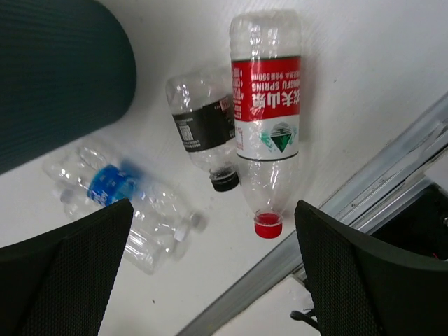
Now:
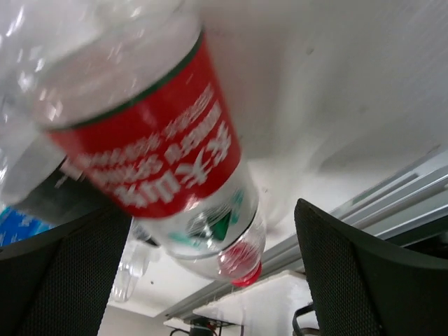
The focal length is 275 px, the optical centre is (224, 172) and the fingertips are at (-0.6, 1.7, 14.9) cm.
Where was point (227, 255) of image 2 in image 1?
[278, 166]
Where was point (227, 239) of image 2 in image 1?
[284, 153]
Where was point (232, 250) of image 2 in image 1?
[282, 164]
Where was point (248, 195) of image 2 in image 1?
[297, 137]
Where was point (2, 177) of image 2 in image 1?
[187, 102]
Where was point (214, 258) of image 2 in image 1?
[272, 163]
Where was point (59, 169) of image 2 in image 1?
[219, 102]
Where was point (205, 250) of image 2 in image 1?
[272, 153]
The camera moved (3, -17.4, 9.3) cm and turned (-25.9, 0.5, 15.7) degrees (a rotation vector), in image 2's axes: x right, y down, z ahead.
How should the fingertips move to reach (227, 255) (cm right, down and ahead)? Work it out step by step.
In image 1: (278, 166)
Lens distortion: small
Without the rotation = (278, 166) rotated by (25.9, -0.5, -15.7) degrees = (260, 16)
Shift in y = 16 − 255 = -239 px
Pixels from centre = 16 − 172 = -156 px
Depth = (focal length × move down − pixels from centre × move ahead) ÷ shift = (275 × (-17.4) − (-156) × 9.3) ÷ (-239) = (-4785 − (-1450.8)) ÷ (-239) = -3334.2 ÷ (-239) = 14.0 cm
Right of the camera = (x − centre x) × depth ÷ focal length = (227 − 224) × 14.0 ÷ 275 = 0.2 cm
Down from the camera = (y − centre y) × depth ÷ focal length = (255 − 172) × 14.0 ÷ 275 = 4.2 cm
Offset = (right, down, depth) − fingertips = (0.2, 4.2, 14.0) − (-0.6, 1.7, 14.9) = (0.8, 2.5, -0.9) cm
Would the fingertips close on that exact spot? maybe
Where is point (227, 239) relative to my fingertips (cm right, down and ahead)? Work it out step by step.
In image 1: (284, 153)
Lens distortion: small
Without the rotation = (284, 153) rotated by (25.9, -0.5, -15.7) degrees = (264, -3)
Shift in y = -3 − 239 = -242 px
Pixels from centre = -3 − 172 = -175 px
Depth = (focal length × move down − pixels from centre × move ahead) ÷ shift = (275 × (-17.4) − (-175) × 9.3) ÷ (-242) = (-4785 − (-1627.5)) ÷ (-242) = -3157.5 ÷ (-242) = 13.0 cm
Right of the camera = (x − centre x) × depth ÷ focal length = (227 − 224) × 13.0 ÷ 275 = 0.1 cm
Down from the camera = (y − centre y) × depth ÷ focal length = (239 − 172) × 13.0 ÷ 275 = 3.2 cm
Offset = (right, down, depth) − fingertips = (0.1, 3.2, 13.0) − (-0.6, 1.7, 14.9) = (0.7, 1.5, -1.9) cm
Would the fingertips close on that exact spot? yes
